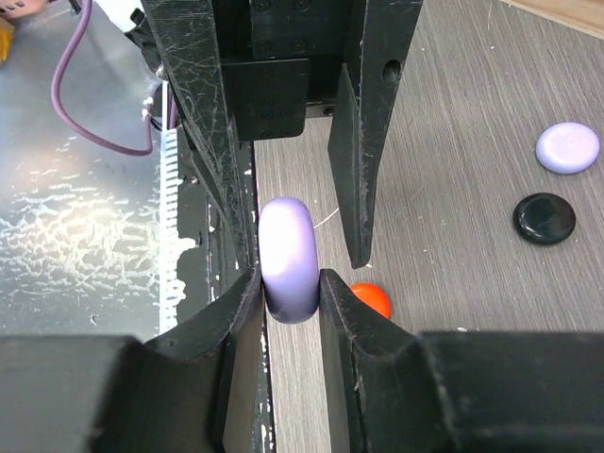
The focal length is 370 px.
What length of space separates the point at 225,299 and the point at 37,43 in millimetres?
763

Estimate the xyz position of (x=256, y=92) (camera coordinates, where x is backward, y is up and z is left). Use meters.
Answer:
(-0.167, 0.062, 0.018)

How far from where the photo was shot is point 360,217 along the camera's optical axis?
155 millimetres

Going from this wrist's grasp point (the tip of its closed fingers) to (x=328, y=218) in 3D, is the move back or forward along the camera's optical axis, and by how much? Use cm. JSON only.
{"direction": "forward", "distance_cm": 25.5}

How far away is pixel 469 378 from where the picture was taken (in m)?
0.031

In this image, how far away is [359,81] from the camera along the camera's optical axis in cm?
13.7

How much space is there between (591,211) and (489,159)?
10.0 centimetres

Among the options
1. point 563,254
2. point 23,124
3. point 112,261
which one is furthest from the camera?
point 23,124

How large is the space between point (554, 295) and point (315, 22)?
31.8 cm

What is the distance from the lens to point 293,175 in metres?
0.431

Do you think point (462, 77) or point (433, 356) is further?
point (462, 77)

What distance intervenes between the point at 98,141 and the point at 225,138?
0.280 m

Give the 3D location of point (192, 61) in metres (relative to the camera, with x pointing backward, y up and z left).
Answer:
(-0.124, 0.057, 0.035)

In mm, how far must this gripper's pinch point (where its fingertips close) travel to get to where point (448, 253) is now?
259

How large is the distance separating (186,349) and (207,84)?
0.313 feet

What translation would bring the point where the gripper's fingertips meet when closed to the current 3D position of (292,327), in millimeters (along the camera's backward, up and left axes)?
(-236, -82, 3)

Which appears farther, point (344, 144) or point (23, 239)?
point (23, 239)

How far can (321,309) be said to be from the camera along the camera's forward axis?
124 millimetres

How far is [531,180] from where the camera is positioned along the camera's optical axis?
1.165ft

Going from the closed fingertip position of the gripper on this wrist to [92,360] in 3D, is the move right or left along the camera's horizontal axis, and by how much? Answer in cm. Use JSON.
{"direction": "left", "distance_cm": 1.6}

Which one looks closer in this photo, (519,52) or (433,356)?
(433,356)

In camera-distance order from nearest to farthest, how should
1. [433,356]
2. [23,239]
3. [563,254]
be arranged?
[433,356] < [563,254] < [23,239]

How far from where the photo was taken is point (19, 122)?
593 millimetres

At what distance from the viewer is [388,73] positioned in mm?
137

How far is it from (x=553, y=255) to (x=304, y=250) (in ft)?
1.018

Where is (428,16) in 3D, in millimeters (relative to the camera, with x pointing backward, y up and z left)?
(-434, 253, -156)

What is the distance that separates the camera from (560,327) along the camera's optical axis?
1.044ft
